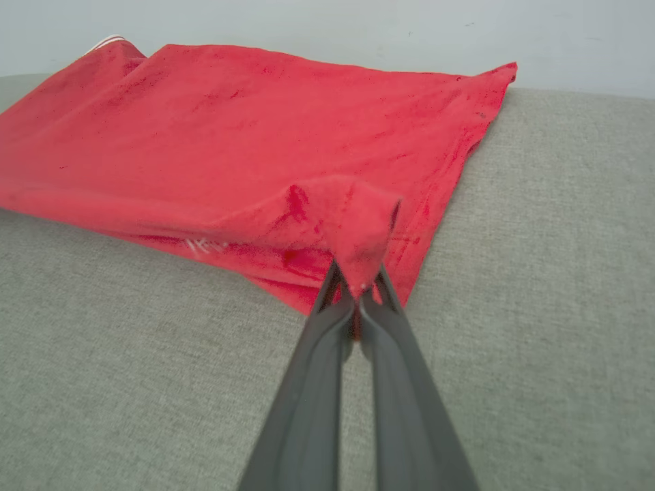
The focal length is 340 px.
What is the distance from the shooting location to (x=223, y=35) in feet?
1.593

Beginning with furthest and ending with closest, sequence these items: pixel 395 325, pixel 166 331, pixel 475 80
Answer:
1. pixel 475 80
2. pixel 166 331
3. pixel 395 325

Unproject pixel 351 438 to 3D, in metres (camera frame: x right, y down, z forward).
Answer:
(0.010, 0.078, 0.135)

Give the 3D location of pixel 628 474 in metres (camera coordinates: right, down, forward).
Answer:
(0.115, 0.088, 0.114)

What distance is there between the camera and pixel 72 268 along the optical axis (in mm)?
208

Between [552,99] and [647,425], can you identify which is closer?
[647,425]

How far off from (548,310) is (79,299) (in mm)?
249

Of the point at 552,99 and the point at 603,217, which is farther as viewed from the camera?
the point at 552,99

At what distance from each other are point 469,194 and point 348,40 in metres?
0.346

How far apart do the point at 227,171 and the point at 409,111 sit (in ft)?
0.462

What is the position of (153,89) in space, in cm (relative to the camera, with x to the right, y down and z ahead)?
(-15.9, -14.4, 31.2)

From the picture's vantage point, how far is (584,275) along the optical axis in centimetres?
15.8

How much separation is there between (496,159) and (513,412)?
6.08 inches

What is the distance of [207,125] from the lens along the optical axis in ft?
0.887

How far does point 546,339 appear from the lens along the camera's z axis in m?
0.144

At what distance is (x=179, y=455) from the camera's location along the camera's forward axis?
14.3cm

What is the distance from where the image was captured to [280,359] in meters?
0.157

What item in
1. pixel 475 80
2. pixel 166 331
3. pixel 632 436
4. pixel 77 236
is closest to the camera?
pixel 632 436

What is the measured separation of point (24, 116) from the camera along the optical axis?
0.317 m

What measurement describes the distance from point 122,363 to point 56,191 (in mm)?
128

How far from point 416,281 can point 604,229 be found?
0.366 feet

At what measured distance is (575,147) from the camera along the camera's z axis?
210 mm

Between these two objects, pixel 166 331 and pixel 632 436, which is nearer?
pixel 632 436
